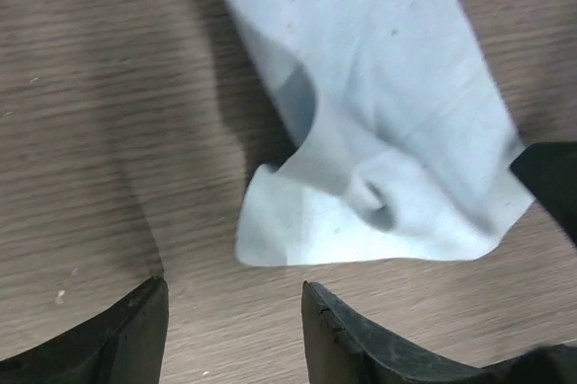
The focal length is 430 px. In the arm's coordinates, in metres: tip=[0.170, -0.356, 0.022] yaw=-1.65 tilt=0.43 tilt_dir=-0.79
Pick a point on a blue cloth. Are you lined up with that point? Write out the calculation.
Blue cloth: at (389, 129)
Where the gripper would land: (226, 275)
Offset right in the image ~ 0.054 m
Offset up in the image ~ 0.051 m
Image right, in the arm's axes = (cos(yaw), sin(yaw)) = (cos(-1.65), sin(-1.65)) = (-0.079, -0.997)
Image up, in the arm's axes = (-sin(yaw), cos(yaw)) = (0.997, -0.079)
Move = offset right * image right + offset up * image up = 0.054 * (-0.079, -0.997) + 0.051 * (0.997, -0.079) = (0.047, -0.058) m
Target = tip + move = (0.170, -0.356) + (0.047, -0.058) = (0.217, -0.414) m
Distance to move = sqrt(0.047**2 + (-0.058)**2) = 0.075 m
Lined up (within 0.02 m)? 0.075 >= 0.02, so no
